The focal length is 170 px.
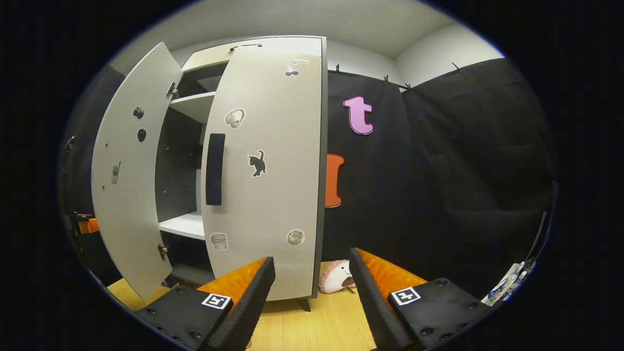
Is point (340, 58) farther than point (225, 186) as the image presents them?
Yes

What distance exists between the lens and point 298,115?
1.220 feet

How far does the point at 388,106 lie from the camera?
0.980 metres

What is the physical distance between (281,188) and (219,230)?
17.8 centimetres

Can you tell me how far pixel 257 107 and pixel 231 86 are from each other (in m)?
0.115

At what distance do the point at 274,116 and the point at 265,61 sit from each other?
0.723 ft

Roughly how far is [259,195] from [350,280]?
1.781 ft

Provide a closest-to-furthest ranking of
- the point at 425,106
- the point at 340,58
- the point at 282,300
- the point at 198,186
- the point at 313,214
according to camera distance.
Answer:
the point at 313,214, the point at 282,300, the point at 198,186, the point at 425,106, the point at 340,58

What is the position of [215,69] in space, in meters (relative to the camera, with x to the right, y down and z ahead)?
(-0.332, -0.430, 0.404)

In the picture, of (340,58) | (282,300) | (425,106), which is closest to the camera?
(282,300)

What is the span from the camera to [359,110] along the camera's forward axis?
0.946m

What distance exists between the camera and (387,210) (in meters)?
0.914

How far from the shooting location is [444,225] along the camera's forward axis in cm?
69.5

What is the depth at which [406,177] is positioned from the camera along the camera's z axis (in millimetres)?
940

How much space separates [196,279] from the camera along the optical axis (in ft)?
1.134

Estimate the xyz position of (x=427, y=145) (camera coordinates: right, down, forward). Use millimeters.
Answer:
(735, -224, 868)

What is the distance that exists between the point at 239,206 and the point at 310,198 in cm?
15.8

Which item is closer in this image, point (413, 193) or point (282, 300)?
point (282, 300)

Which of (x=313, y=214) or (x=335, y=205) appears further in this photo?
(x=335, y=205)

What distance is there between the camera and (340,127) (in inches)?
36.21

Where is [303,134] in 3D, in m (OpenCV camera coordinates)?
(-0.019, -0.108, 0.374)

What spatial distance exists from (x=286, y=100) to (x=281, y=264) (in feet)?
1.478

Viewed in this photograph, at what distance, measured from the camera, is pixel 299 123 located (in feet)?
1.222
